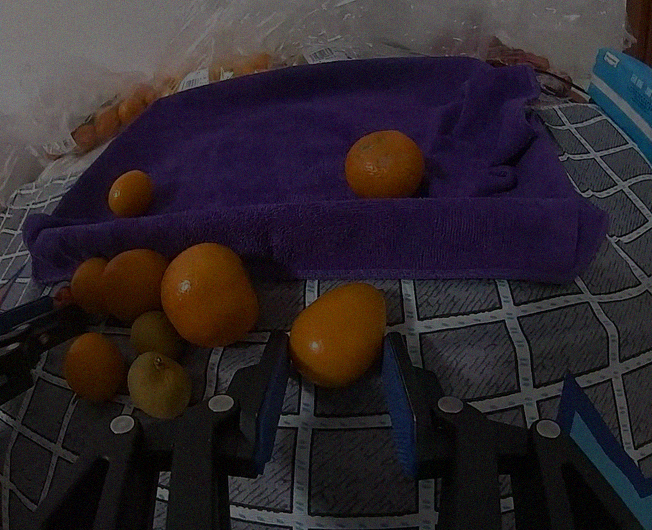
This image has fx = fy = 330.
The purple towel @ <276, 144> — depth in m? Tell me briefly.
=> Looks like 0.236 m.
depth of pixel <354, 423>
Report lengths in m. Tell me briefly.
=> 0.110 m or so.
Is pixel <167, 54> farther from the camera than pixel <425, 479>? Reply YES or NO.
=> YES
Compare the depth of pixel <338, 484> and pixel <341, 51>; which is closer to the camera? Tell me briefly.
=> It looks like pixel <338, 484> is nearer.
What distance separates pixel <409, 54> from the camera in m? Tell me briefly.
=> Looks like 0.275 m.
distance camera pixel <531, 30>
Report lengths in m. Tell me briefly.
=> 0.254 m, roughly.
